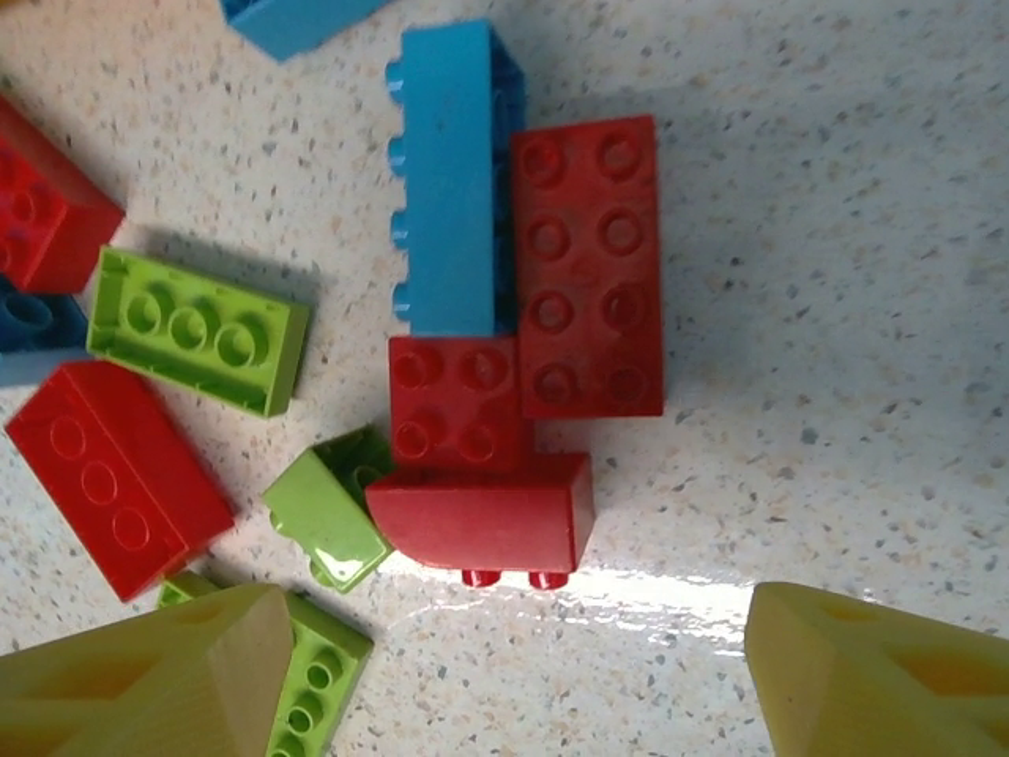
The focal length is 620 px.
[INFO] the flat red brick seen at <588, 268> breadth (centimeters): 3.0
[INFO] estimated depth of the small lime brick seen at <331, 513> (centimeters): 14.4
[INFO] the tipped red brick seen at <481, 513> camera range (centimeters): 13.3
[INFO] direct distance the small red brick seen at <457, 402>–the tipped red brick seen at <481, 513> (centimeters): 2.6
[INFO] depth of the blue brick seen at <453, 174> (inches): 5.0
